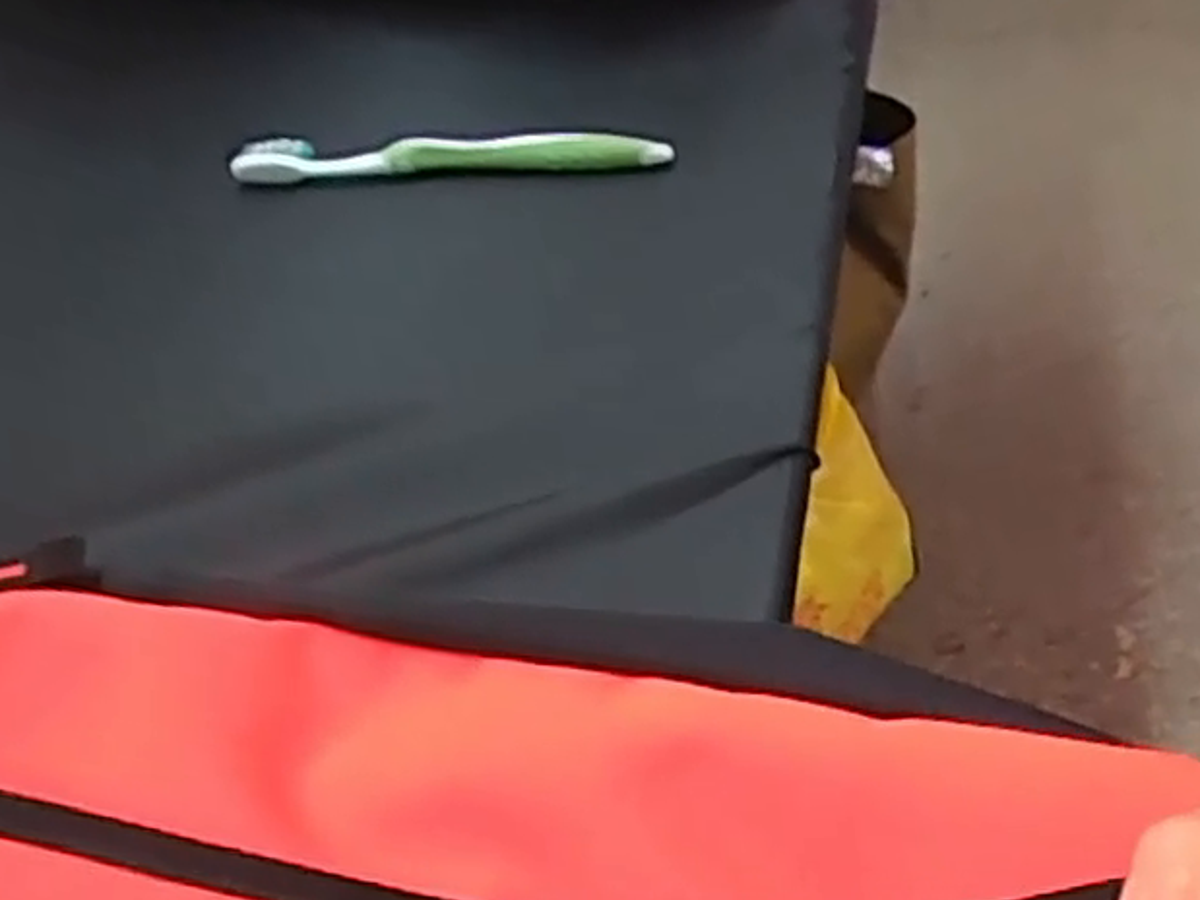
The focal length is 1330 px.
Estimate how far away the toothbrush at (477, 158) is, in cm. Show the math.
Edge pixels: (228, 164), (674, 153)
Physical size parallel to the image plane: about 18.9 cm
Size in the image = sqrt((674 - 228)^2 + (164 - 153)^2) = 446 px
Distance = focal length * physical size / size in the image = 1330 * 18.9 / 446 = 56.4 cm
